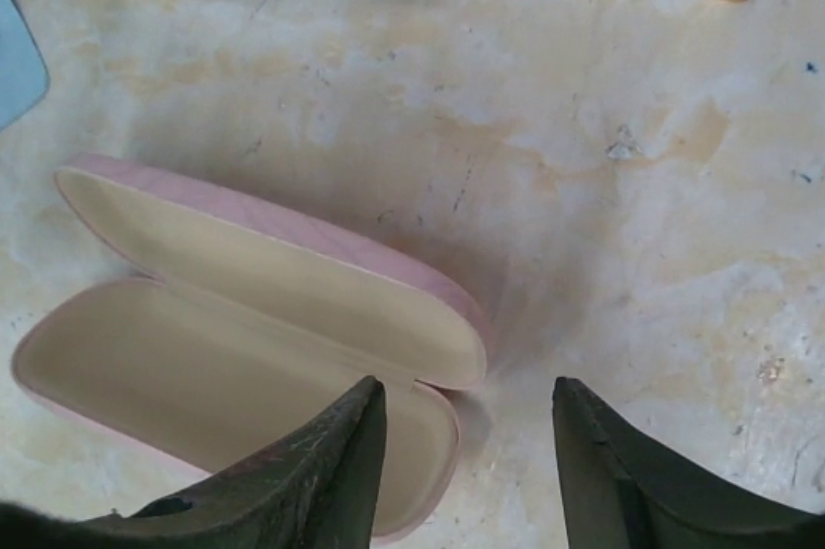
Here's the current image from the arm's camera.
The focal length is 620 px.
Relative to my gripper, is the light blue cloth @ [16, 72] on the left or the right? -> left
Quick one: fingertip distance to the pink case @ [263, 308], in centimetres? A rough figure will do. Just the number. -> 12
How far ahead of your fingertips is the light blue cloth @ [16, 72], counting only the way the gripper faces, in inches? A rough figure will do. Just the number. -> 6
